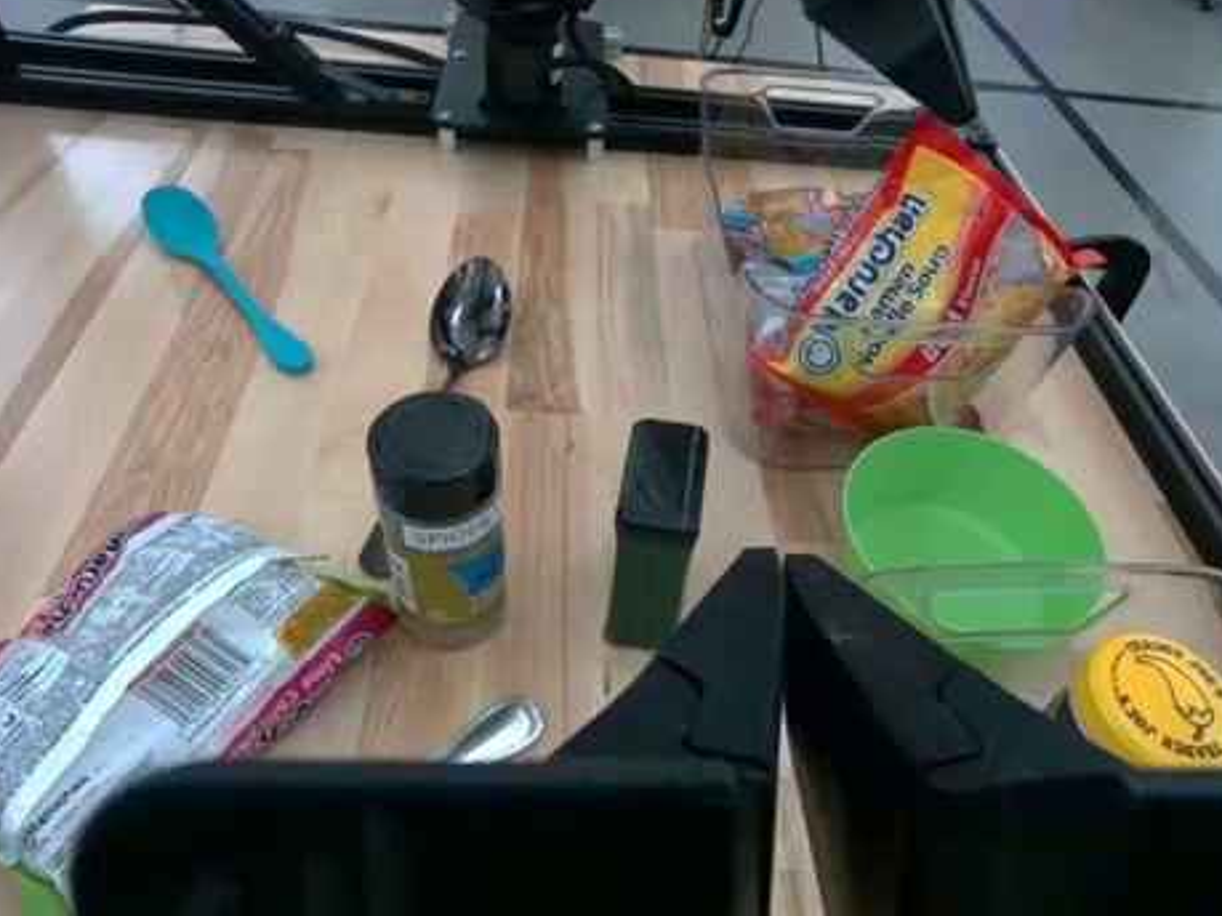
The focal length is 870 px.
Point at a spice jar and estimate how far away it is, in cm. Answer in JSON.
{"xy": [432, 440], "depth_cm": 29.2}
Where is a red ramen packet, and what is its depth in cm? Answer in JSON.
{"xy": [949, 254], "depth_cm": 38.7}
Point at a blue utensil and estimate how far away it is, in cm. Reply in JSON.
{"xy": [179, 214], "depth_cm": 52.7}
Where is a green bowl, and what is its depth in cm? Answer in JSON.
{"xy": [954, 501], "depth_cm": 43.9}
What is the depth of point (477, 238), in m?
0.561
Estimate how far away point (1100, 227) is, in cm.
257.7
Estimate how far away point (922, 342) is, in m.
0.390
